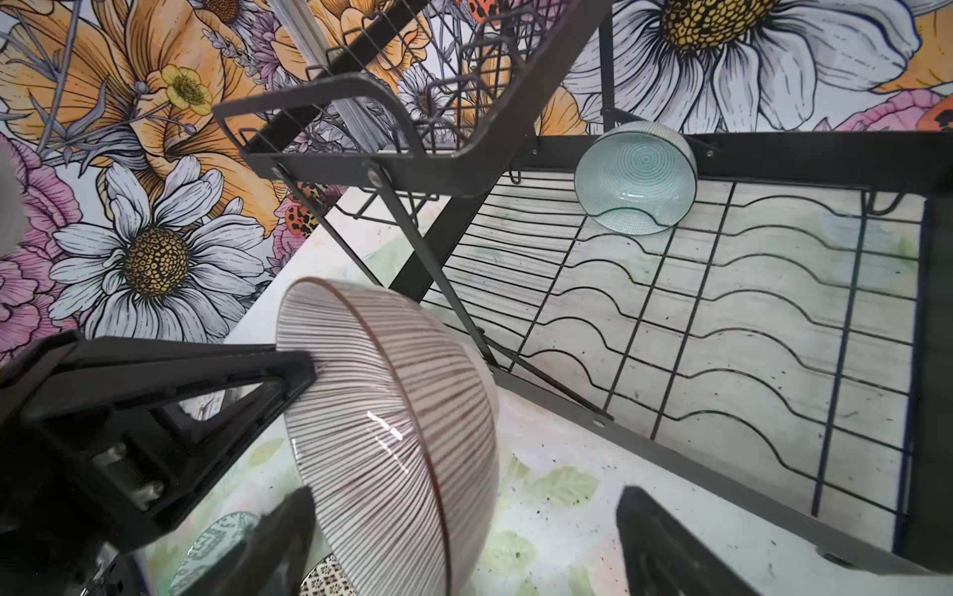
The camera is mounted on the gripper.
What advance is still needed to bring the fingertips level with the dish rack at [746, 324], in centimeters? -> 17
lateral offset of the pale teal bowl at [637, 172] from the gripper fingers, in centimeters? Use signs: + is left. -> -18
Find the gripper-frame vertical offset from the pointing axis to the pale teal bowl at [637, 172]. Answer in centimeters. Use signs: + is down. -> -6
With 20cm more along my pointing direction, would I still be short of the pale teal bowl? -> yep
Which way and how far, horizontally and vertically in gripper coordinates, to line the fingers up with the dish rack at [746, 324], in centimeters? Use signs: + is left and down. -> -22, 4
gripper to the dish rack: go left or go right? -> right
